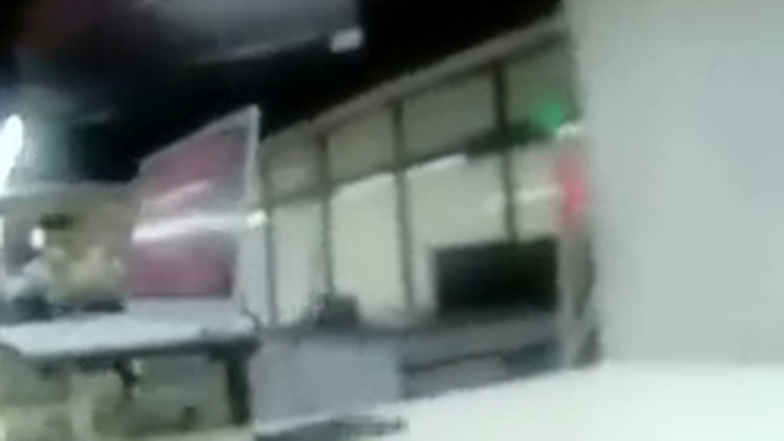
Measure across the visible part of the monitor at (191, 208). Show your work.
Physical size ≈ 21.9 cm
Edges: (182, 296), (200, 130)
Size in pixels = √((200 − 182)² + (296 − 130)²) = 167 px
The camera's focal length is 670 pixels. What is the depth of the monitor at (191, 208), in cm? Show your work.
Distance from the camera = focal length × physical size ÷ size in pixels = 670 × 21.9 ÷ 167 = 87.9 cm
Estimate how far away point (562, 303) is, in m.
2.90
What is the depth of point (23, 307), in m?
4.66
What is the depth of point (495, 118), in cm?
404.4
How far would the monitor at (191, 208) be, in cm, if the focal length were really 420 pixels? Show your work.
Distance from the camera = focal length × physical size ÷ size in pixels = 420 × 21.9 ÷ 167 = 55.1 cm
